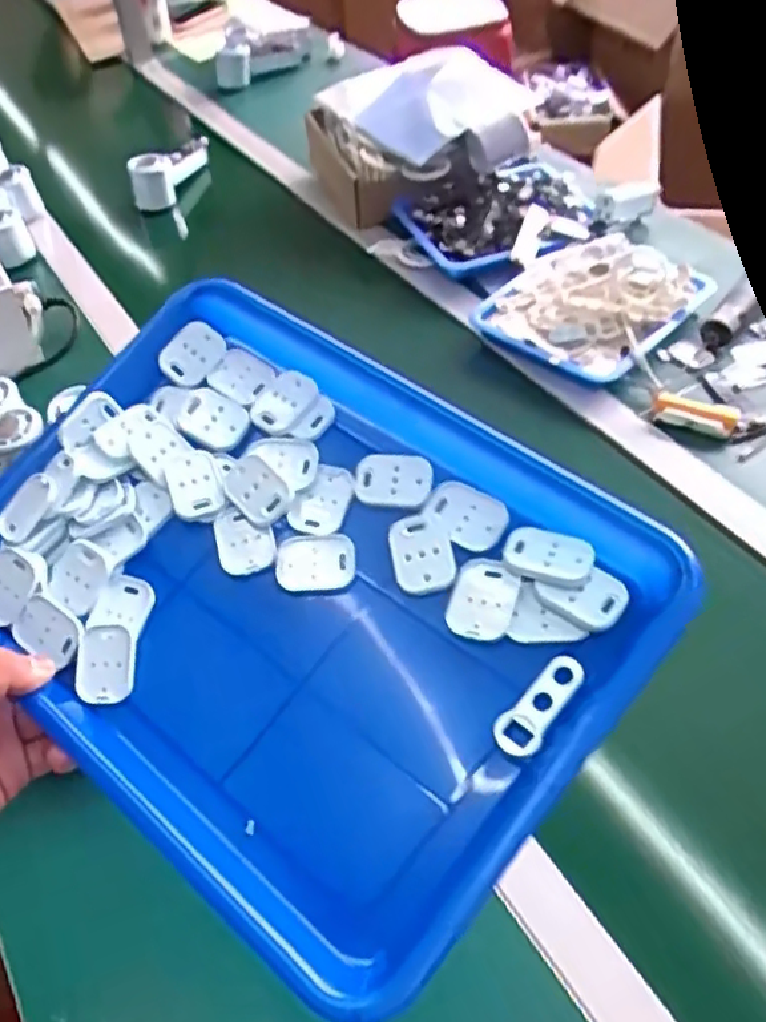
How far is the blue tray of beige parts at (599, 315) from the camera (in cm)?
89.1
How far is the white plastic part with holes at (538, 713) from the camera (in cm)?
37.2
